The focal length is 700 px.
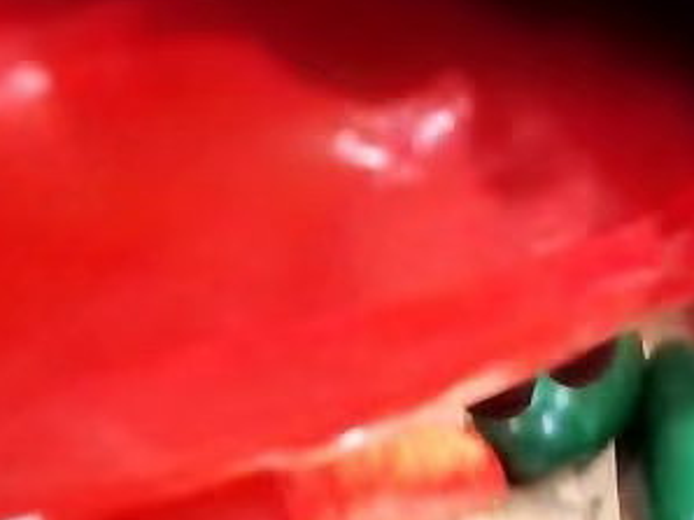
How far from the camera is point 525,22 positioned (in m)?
0.072

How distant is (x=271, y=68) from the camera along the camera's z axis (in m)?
0.078

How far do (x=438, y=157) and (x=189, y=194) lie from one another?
0.085 ft

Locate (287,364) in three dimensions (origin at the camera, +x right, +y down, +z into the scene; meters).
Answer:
(-0.005, 0.010, 0.065)

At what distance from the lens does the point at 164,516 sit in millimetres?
84

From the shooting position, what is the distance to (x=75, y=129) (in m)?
0.077

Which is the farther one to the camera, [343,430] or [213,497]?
[213,497]

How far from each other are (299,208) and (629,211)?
3.3 cm

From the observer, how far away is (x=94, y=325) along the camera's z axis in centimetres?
7.2

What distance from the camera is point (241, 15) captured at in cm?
8.0

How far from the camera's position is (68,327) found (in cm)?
7.3

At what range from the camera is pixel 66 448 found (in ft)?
0.252

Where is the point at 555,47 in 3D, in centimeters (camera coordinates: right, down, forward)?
(2.0, -2.0, 6.9)

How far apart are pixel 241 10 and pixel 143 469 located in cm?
4.9

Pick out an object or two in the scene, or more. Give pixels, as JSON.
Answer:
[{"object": "carrot", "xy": [401, 483]}]
